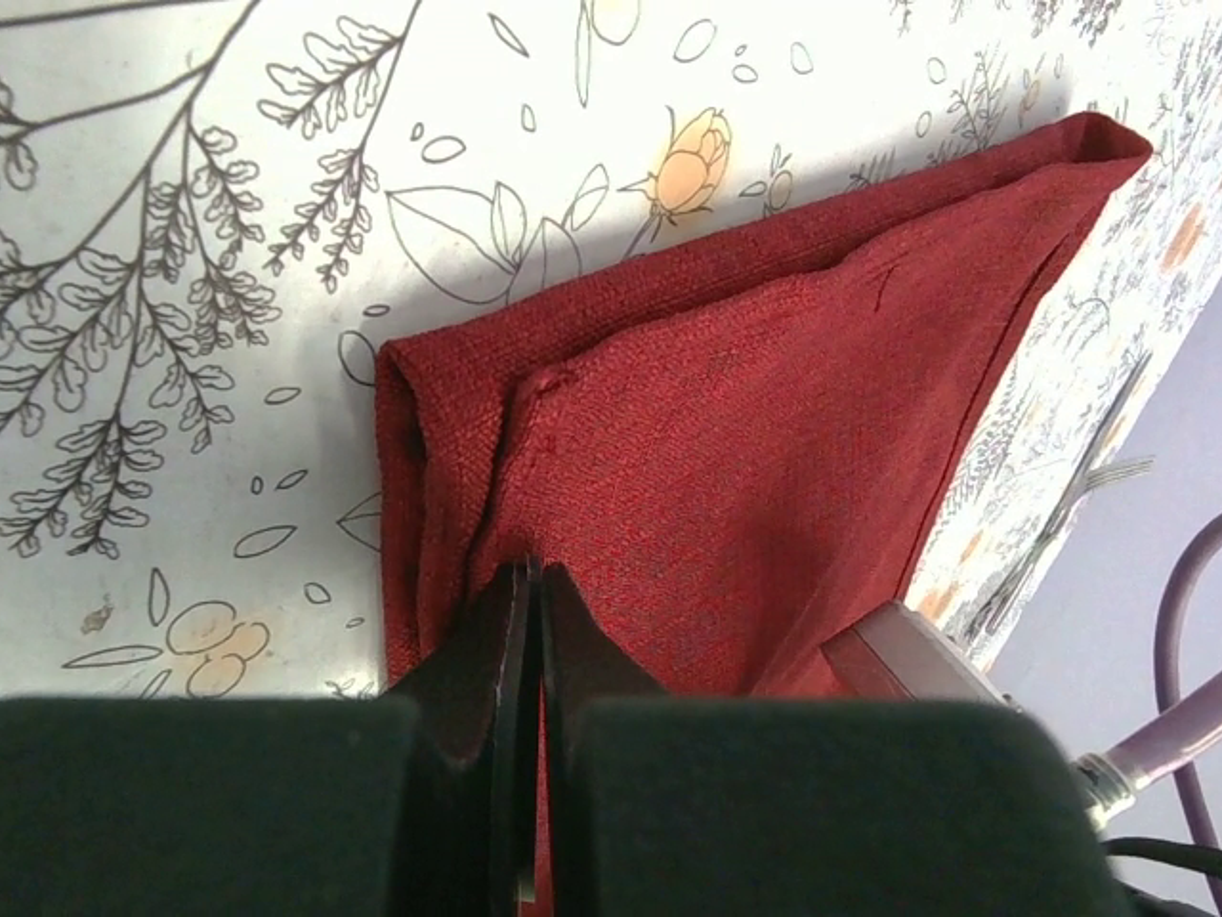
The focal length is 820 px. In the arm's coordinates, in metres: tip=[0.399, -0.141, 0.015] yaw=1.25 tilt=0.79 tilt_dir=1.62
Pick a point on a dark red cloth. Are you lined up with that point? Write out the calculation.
Dark red cloth: pixel (686, 428)
Where the gripper would land if lowered straight down: (515, 556)
Gap right in the image ≈ 0.034 m
Gap up in the image ≈ 0.017 m
Image right, in the arm's axes = (cos(yaw), sin(yaw)) = (cos(1.25), sin(1.25)) = (0.315, 0.949)
Image up, in the arm's axes = (-sin(yaw), cos(yaw)) = (-0.949, 0.315)
Move = gap right * image right + gap up * image up = 0.034 * (0.315, 0.949) + 0.017 * (-0.949, 0.315) = (-0.005, 0.038) m
Goal = tip + move = (0.399, -0.141) + (-0.005, 0.038) = (0.394, -0.103) m
Distance to move = sqrt((-0.005)^2 + 0.038^2) = 0.038 m
Lined up (within 0.02 m)? 0.038 >= 0.02, so no
